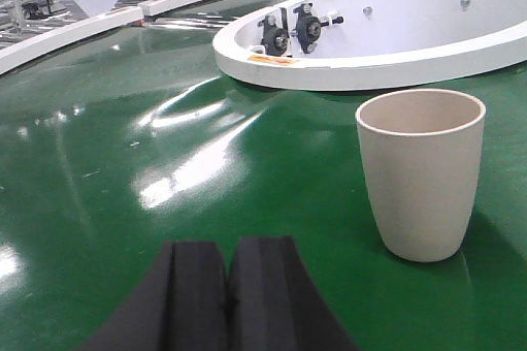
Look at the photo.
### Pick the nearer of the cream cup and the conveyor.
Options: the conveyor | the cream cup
the cream cup

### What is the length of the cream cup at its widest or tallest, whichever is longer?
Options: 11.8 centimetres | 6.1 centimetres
11.8 centimetres

